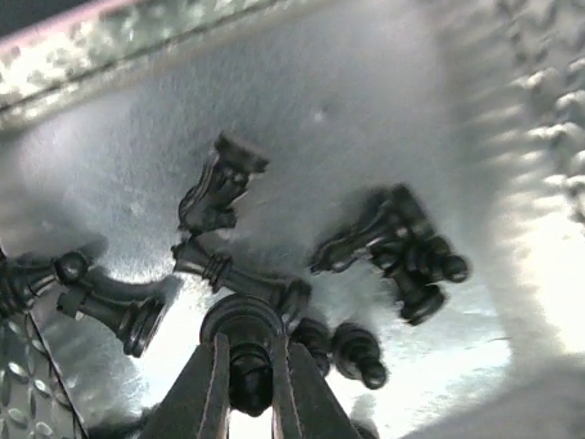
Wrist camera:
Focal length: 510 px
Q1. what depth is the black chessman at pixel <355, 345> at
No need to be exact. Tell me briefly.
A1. In this image, the depth of the black chessman at pixel <355, 345> is roughly 15 centimetres.

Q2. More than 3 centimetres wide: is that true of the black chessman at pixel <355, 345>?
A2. No.

